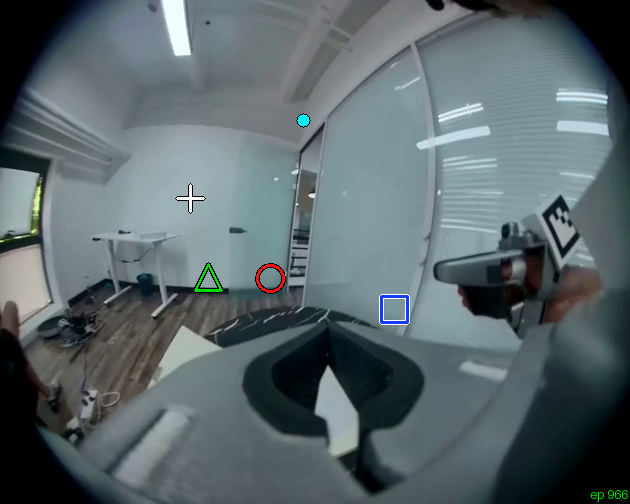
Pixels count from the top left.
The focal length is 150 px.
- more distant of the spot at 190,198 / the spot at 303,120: spot at 303,120
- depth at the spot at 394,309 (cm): 62
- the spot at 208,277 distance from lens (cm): 189
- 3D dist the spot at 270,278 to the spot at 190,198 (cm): 166
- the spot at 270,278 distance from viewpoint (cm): 223
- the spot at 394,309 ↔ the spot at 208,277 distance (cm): 239
